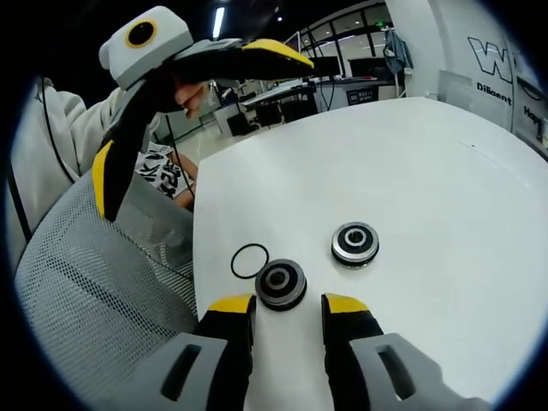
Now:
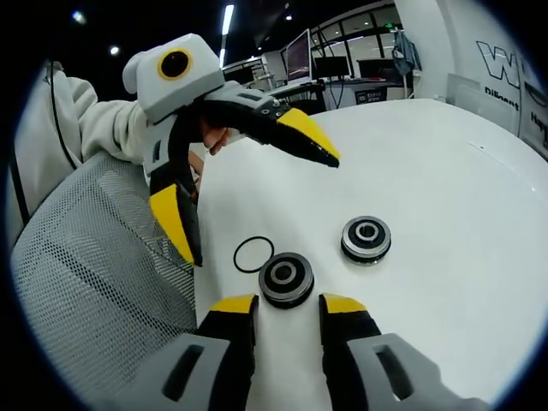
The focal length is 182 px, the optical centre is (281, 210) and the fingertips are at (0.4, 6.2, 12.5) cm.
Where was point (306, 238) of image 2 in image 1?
[299, 244]
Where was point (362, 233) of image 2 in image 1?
[351, 239]
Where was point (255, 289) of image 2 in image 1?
[252, 291]
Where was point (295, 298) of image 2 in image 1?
[289, 301]
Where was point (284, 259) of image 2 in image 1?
[278, 265]
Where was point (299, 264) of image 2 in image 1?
[292, 269]
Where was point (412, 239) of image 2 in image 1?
[401, 241]
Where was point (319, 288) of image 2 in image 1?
[313, 291]
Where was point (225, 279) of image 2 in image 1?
[223, 285]
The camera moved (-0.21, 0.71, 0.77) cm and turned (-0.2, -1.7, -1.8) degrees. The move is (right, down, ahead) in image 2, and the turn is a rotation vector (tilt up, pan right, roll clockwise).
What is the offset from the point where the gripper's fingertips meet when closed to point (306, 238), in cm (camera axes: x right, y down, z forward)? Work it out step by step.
In image 1: (299, 244)
Lens distortion: small
With the camera's turn undone = (299, 244) rotated by (0.2, 1.7, 1.8) degrees = (303, 244)
Disparity in y = 244 − 238 = 6 px, too small to triangulate
Depth by eye ≈ 17.3 cm
Right of the camera = (x − centre x) × depth / focal length = (306 − 281) × 17.3 / 182 = 2.4 cm
Down from the camera = (y − centre y) × depth / focal length = (238 − 210) × 17.3 / 182 = 2.7 cm
From the fingertips = (right, down, depth) − fingertips = (2.4, 2.7, 17.3) − (0.4, 6.2, 12.5) = (2.0, -3.5, 4.8) cm
Between the fingers? no
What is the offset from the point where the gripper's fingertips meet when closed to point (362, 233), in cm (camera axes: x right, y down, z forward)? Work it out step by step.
In image 1: (351, 239)
Lens distortion: small
With the camera's turn undone = (351, 239) rotated by (0.2, 1.7, 1.8) degrees = (356, 241)
Disparity in y = 241 − 233 = 8 px, too small to triangulate
Depth by eye ≈ 13.6 cm
Right of the camera ≈ 6.5 cm
Down from the camera ≈ 1.8 cm
From the fingertips = (right, down, depth) − fingertips = (6.5, 1.8, 13.6) − (0.4, 6.2, 12.5) = (6.1, -4.4, 1.1) cm
Between the fingers? no
